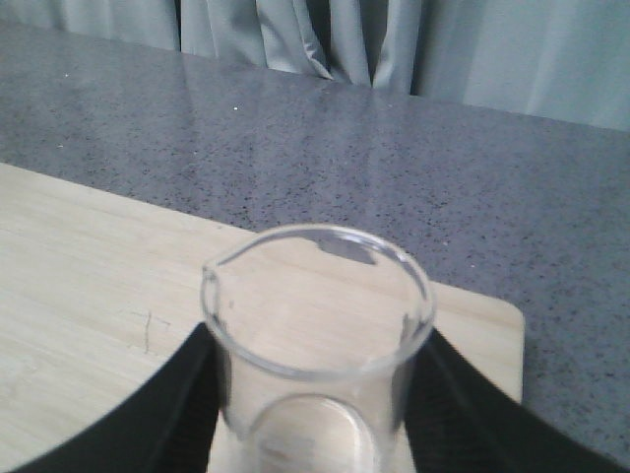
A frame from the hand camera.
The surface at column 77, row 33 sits 0.63 m from the camera.
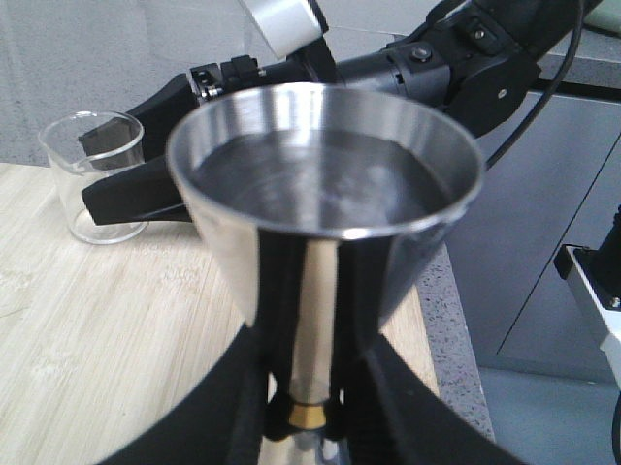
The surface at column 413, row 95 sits 0.27 m from the camera.
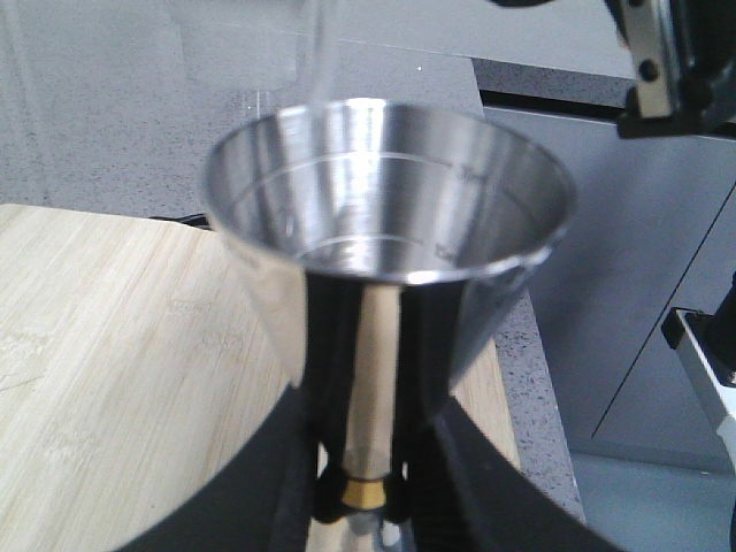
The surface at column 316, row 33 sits 0.72 m from the camera.
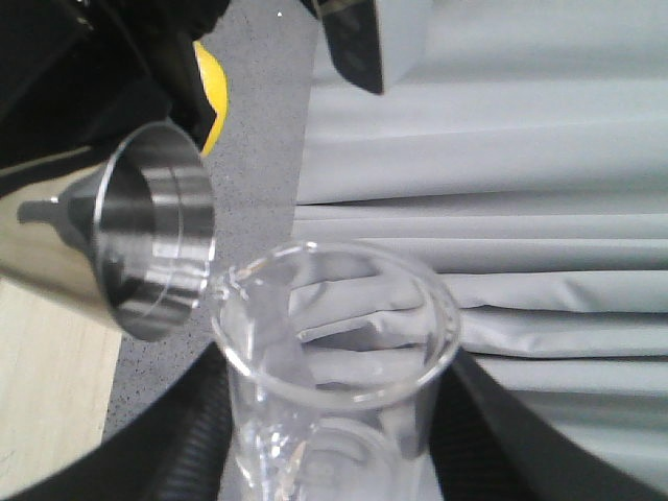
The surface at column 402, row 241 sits 0.63 m from the camera.
